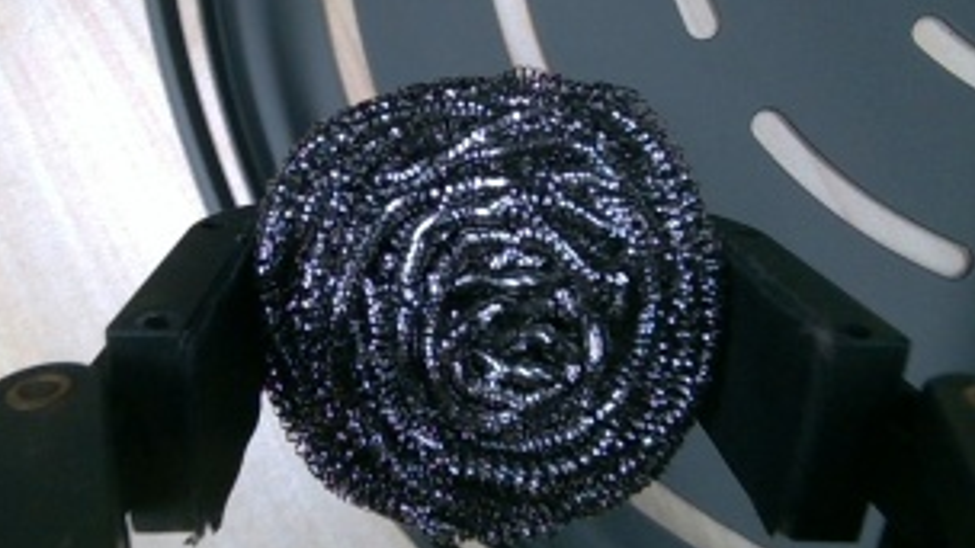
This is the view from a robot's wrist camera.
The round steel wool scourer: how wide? roughly 4.6 centimetres
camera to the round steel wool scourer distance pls roughly 6.6 centimetres
